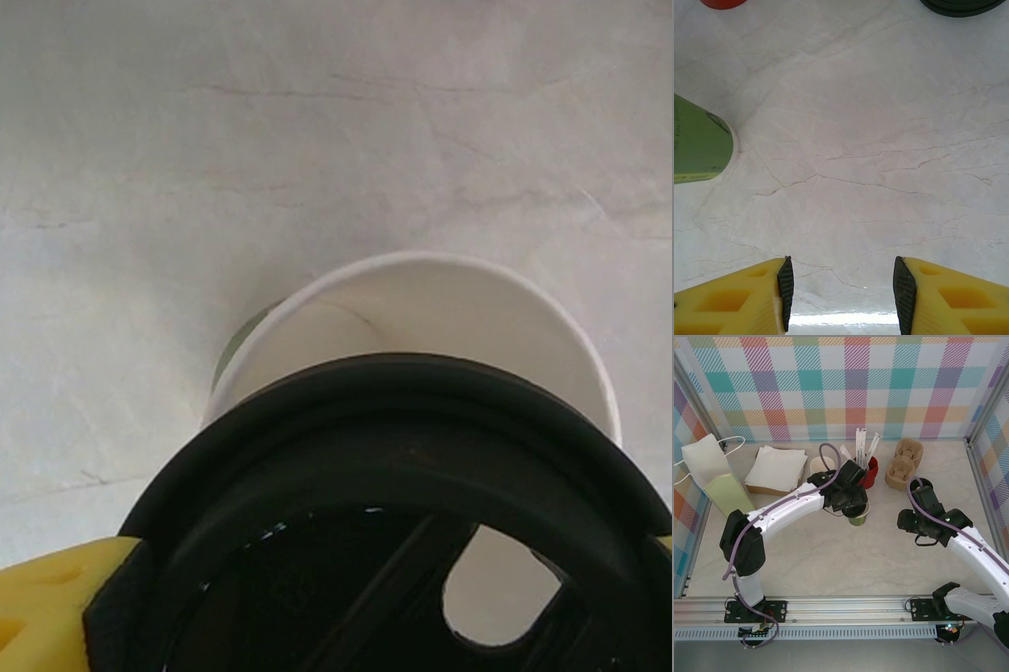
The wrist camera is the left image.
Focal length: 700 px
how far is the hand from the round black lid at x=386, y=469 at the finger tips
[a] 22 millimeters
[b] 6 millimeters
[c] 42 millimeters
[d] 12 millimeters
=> a
